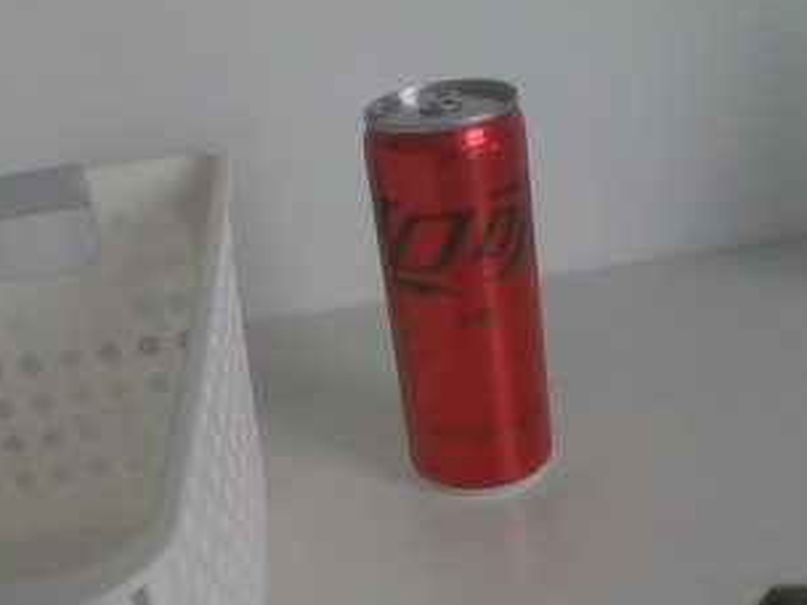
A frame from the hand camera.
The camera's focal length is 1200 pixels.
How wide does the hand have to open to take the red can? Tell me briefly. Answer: Roughly 5.3 cm.
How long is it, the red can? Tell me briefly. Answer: Somewhere around 15.0 cm.
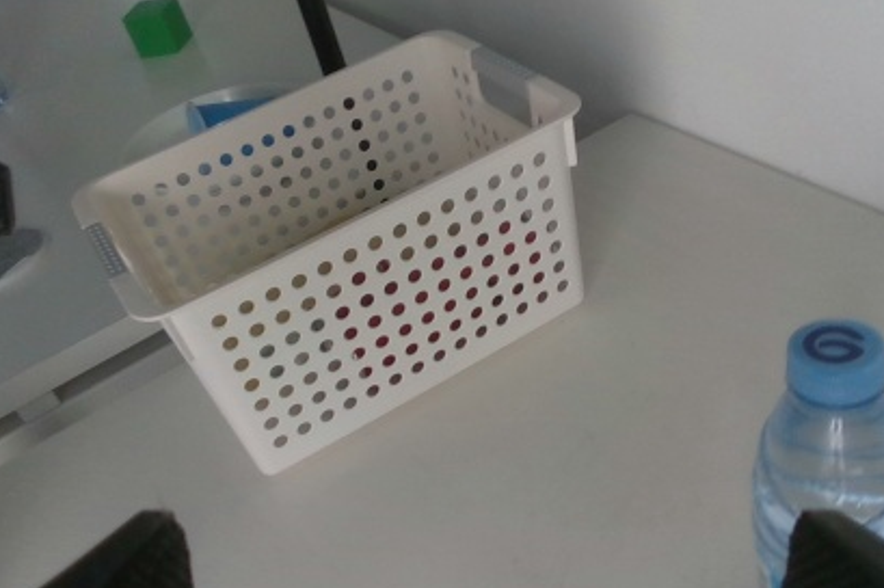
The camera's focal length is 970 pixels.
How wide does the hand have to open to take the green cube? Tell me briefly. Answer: Roughly 6.9 cm.
